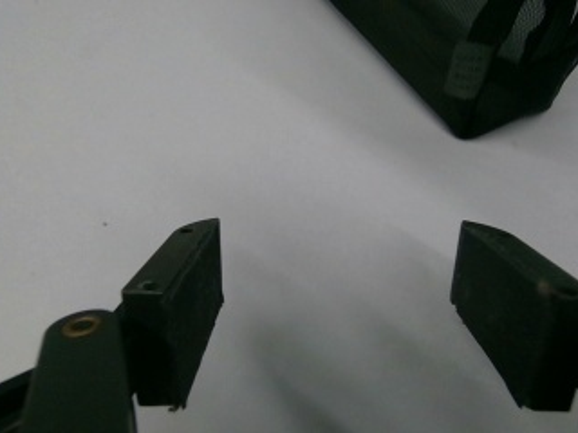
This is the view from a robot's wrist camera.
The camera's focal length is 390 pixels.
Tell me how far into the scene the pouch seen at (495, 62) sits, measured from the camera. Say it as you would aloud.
thirteen centimetres
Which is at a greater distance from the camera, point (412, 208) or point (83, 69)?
point (83, 69)
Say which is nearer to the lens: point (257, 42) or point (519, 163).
point (519, 163)
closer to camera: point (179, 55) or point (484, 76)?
point (484, 76)
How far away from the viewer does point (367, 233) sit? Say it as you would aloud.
fourteen centimetres
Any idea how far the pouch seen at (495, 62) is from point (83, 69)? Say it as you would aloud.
seventeen centimetres
